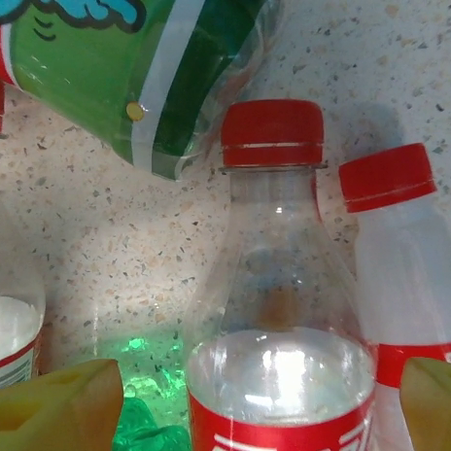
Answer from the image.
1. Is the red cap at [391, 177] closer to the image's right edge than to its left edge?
yes
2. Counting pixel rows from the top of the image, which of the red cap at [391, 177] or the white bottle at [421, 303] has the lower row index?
the red cap
